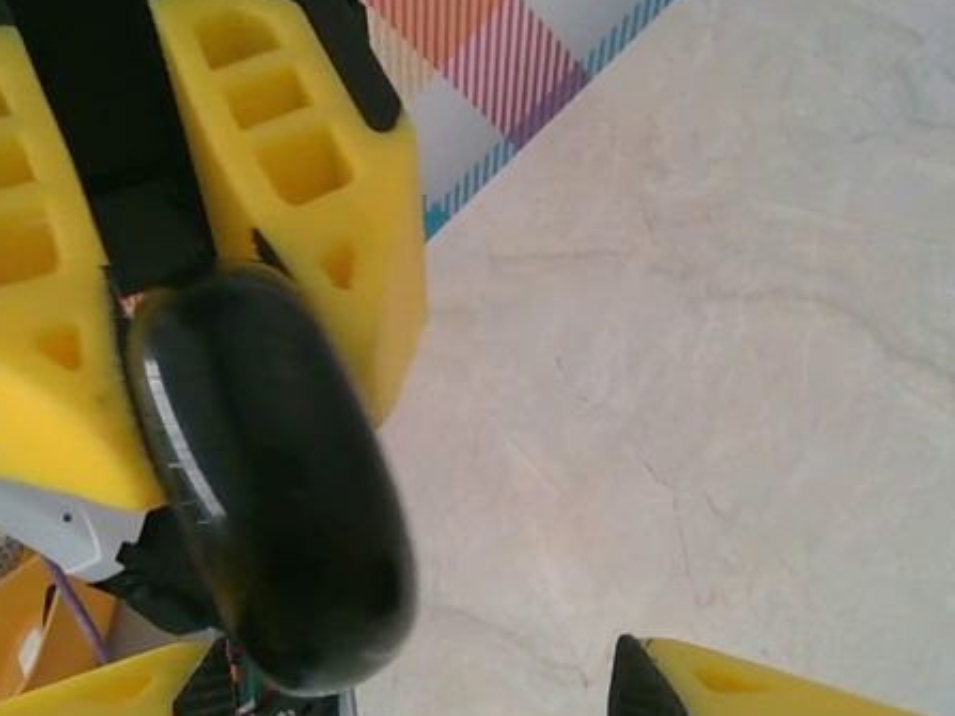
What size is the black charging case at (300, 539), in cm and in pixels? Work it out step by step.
Actual size ≈ 4.4 cm
Edge pixels: (198, 284), (358, 683)
Size in pixels = √((358 − 198)² + (683 − 284)²) = 430 px
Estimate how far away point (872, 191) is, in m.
0.422
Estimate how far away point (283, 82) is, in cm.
11.0
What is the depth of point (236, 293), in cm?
8.3
